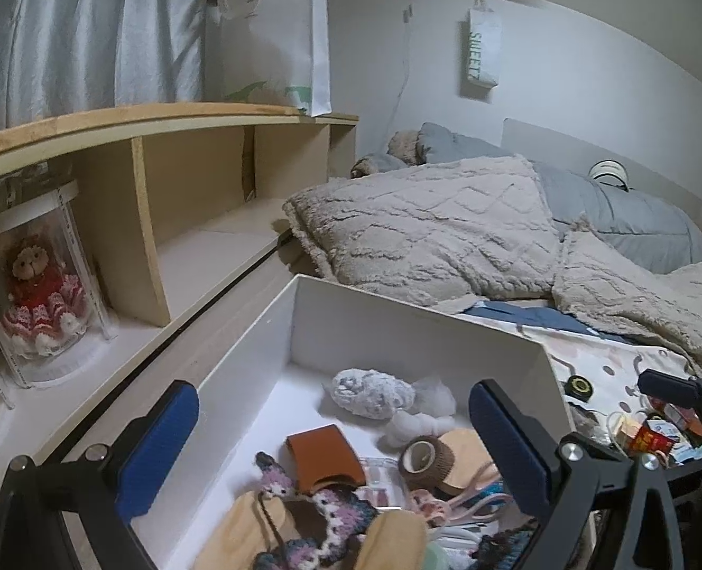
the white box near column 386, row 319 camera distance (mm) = 309
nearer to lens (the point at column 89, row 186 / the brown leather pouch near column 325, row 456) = brown leather pouch near column 325, row 456
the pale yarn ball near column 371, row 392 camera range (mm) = 296
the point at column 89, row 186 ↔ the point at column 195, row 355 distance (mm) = 268
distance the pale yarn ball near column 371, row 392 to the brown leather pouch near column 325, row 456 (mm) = 89
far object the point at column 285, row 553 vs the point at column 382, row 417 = point at column 382, row 417
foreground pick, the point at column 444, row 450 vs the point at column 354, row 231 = point at column 444, row 450
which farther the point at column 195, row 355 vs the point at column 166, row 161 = point at column 166, row 161
